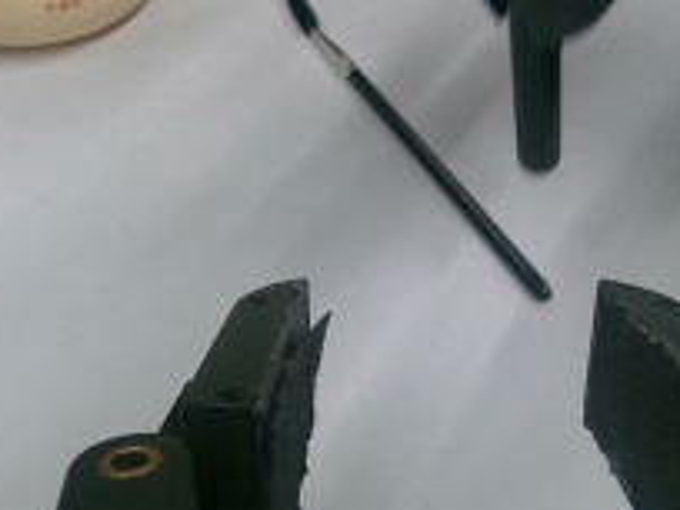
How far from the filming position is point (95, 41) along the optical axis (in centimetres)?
28.4

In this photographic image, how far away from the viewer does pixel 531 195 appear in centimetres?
24.9

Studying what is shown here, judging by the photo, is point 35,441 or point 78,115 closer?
point 35,441

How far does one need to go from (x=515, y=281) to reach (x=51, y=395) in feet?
0.457

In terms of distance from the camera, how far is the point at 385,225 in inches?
9.39

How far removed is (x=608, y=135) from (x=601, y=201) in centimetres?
3.4

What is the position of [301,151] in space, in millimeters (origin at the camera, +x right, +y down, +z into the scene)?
(-13, -36, 256)

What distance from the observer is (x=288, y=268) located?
22.7cm

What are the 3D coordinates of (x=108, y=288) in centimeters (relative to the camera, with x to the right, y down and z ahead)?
(-6.8, 1.0, 22.0)

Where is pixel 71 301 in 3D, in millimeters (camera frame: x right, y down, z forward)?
(-78, 14, 216)

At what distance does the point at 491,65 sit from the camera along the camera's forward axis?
288mm

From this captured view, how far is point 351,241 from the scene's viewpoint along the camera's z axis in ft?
0.766

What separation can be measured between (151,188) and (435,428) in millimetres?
121

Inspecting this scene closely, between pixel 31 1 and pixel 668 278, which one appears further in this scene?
pixel 31 1

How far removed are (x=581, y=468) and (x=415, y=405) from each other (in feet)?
0.160

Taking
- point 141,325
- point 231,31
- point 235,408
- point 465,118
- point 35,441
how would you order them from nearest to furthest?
point 235,408, point 35,441, point 141,325, point 465,118, point 231,31

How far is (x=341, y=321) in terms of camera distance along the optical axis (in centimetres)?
21.6

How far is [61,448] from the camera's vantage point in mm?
190

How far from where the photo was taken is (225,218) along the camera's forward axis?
23.7 cm

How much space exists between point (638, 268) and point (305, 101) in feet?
0.432

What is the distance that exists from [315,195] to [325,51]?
0.233 feet

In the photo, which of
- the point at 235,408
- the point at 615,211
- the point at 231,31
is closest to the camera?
the point at 235,408
